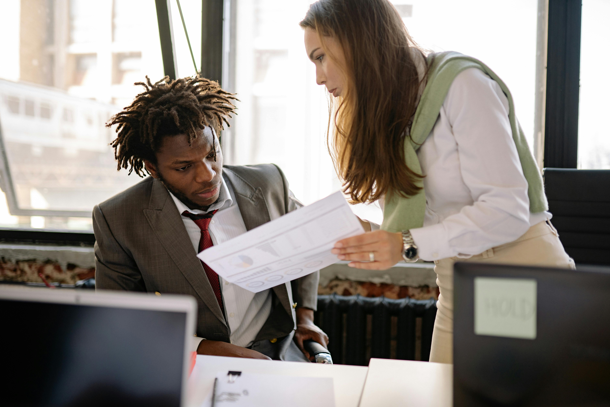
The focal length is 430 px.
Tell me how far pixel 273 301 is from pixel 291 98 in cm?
112

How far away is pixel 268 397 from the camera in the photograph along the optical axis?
81 cm

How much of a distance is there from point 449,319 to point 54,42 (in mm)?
2493

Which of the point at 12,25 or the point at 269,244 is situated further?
the point at 12,25

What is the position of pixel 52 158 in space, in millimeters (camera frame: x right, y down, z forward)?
(-1472, -261, 2486)

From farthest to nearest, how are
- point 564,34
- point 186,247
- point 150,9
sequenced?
point 150,9
point 564,34
point 186,247

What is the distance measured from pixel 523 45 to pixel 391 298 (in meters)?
1.34

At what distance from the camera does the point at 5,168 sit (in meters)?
2.52

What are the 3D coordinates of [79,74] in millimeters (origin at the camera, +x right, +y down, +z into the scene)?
(-1263, -720, 2385)

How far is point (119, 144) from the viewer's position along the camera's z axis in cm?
154

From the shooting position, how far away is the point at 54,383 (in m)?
0.57

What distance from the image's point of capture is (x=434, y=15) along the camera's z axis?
2006 millimetres

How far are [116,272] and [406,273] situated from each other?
51.4 inches

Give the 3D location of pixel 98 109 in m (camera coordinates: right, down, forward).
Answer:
(-1.15, -0.53, 2.39)

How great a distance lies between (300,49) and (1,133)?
1816 millimetres

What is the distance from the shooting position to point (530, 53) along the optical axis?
1948mm

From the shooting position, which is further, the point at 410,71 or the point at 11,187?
the point at 11,187

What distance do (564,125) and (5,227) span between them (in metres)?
3.01

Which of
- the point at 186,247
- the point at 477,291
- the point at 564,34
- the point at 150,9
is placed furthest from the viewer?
the point at 150,9

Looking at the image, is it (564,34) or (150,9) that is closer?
(564,34)

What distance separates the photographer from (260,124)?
2.24 m

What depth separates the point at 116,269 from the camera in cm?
139

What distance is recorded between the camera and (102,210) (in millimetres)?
1426
